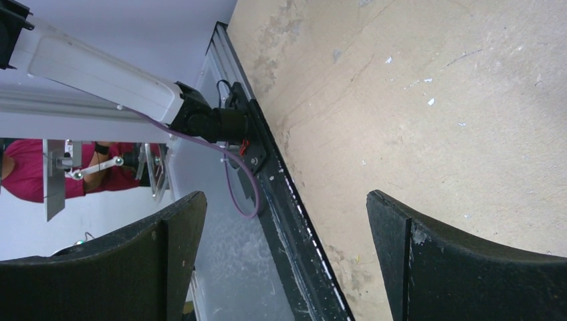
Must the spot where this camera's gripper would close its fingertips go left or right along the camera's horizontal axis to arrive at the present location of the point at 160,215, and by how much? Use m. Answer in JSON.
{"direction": "left", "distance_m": 0.046}

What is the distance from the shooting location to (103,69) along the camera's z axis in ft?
1.24

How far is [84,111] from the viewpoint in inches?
27.89

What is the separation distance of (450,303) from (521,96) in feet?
0.72

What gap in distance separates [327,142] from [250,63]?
274 millimetres

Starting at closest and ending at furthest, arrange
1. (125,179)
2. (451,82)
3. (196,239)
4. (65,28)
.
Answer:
(196,239) < (451,82) < (65,28) < (125,179)

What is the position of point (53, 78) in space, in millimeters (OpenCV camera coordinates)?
(-293, -107, 354)

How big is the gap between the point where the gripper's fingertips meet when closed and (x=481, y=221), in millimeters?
194

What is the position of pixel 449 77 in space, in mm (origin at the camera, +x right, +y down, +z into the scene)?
(149, -80, 264)

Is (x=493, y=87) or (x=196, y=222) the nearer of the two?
(x=196, y=222)

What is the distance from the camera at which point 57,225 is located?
88.00 inches

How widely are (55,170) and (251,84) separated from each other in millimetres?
1073

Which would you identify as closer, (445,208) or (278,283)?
(445,208)

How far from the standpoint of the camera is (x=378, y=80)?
12.92 inches

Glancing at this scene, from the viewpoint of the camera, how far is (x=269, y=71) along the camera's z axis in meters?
0.51

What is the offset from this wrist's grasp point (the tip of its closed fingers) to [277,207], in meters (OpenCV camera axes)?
(-0.018, 0.057, 0.338)

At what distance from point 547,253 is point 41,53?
1.748ft

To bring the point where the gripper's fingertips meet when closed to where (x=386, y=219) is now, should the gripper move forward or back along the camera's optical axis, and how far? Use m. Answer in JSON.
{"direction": "back", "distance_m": 0.029}

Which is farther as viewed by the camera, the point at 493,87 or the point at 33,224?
the point at 33,224

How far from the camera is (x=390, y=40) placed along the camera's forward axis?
314 mm

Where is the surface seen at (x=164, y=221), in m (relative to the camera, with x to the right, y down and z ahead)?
(-0.043, 0.020, 0.099)

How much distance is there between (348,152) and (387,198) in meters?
0.24

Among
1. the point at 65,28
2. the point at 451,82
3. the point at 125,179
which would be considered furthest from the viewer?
the point at 125,179

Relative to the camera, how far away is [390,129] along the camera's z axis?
1.035 feet

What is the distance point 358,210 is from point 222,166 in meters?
0.39

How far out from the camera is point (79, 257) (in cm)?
6.4

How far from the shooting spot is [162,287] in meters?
0.10
